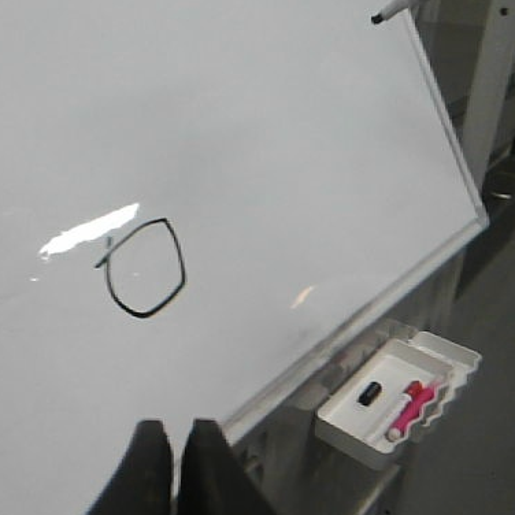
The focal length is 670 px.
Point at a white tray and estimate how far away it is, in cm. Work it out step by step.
Location: (400, 396)
Edges: (366, 363), (426, 426)
Size in the image = sqrt((426 - 366)**2 + (426 - 363)**2) = 87 px
Real size ~ 9.7 cm
Depth = focal length * real size / size in the image = 670 * 9.7 / 87 = 74.7 cm
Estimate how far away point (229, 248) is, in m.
0.526
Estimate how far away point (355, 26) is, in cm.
73.2
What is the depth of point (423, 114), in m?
0.817
